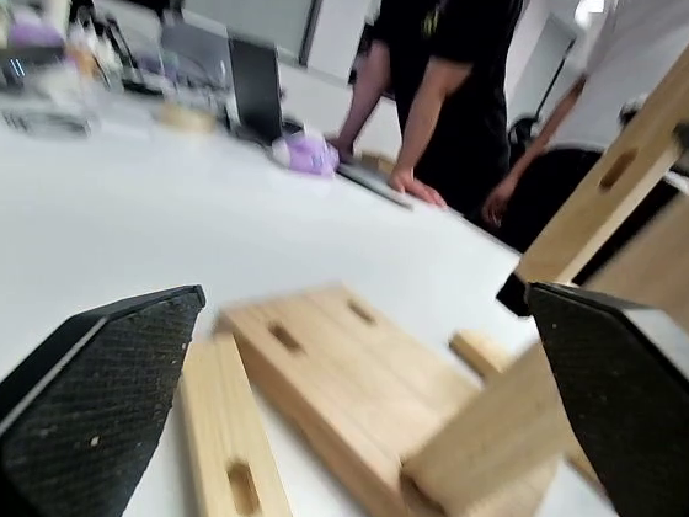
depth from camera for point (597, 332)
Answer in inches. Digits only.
2.7
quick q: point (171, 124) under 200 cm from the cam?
Yes.
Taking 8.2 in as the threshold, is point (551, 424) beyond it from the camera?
No.
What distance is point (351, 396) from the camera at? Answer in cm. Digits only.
24.1
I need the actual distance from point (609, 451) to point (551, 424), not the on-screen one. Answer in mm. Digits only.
95
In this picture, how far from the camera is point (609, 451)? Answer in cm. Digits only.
6.5
